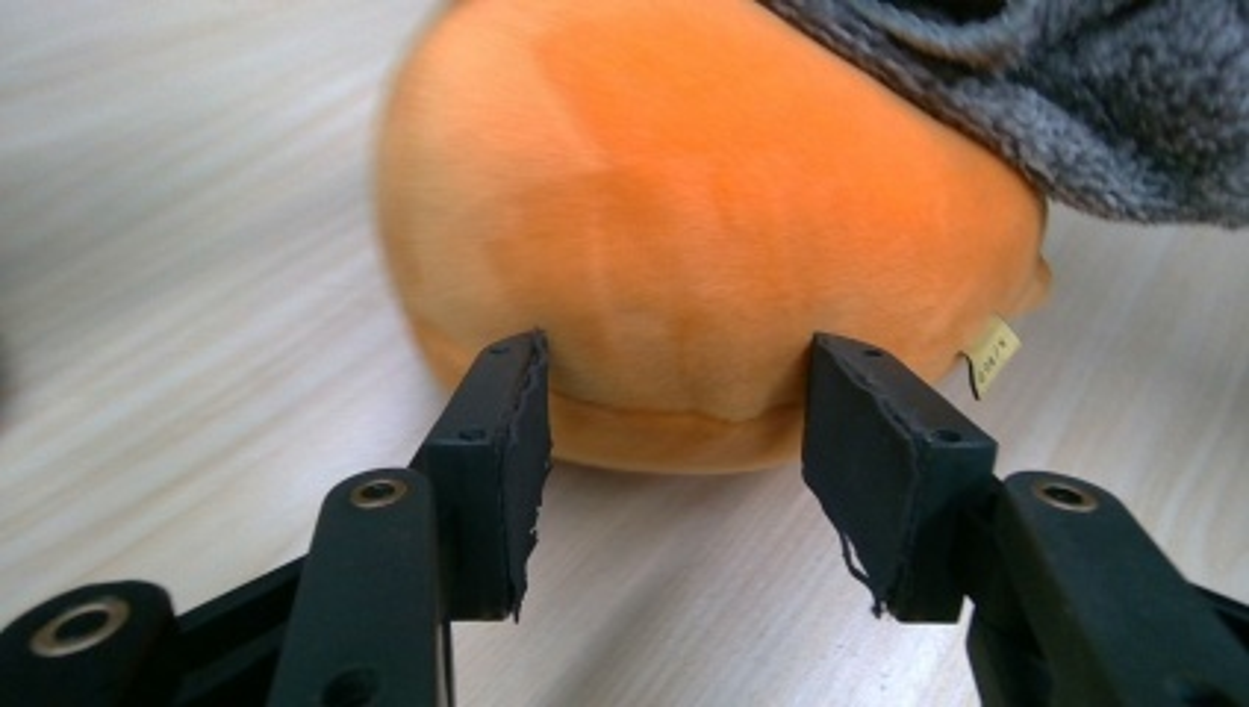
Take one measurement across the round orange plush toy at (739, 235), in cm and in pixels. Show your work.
Real size ~ 12.9 cm
Opposite edges: (384, 235), (1038, 235)
Size in pixels = 1038 - 384 = 654 px
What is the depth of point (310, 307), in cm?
17.5
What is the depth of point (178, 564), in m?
0.136
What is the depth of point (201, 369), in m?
0.161
